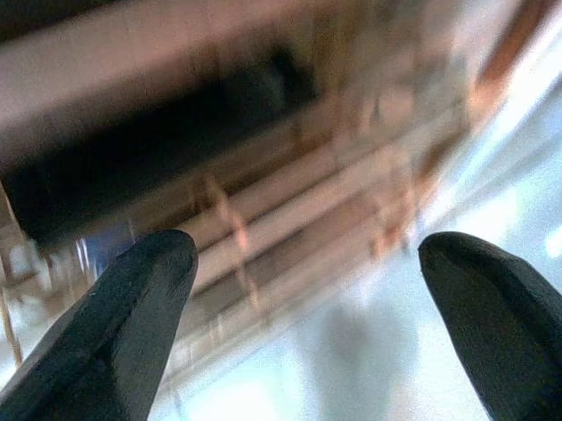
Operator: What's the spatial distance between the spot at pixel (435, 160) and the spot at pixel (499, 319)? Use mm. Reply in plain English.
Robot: ~494 millimetres
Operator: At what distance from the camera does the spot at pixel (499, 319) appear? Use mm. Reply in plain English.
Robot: That's 71 millimetres.
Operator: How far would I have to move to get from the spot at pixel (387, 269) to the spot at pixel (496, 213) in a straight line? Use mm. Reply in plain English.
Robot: 295 millimetres
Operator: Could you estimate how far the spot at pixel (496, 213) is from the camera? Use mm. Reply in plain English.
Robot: Maybe 851 millimetres.
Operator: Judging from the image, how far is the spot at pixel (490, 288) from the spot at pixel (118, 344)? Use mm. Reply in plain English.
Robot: Close to 71 millimetres.
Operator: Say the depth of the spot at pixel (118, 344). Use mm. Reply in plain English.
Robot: Estimated at 61 millimetres.
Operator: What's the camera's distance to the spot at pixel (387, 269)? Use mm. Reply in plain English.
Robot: That's 825 millimetres.
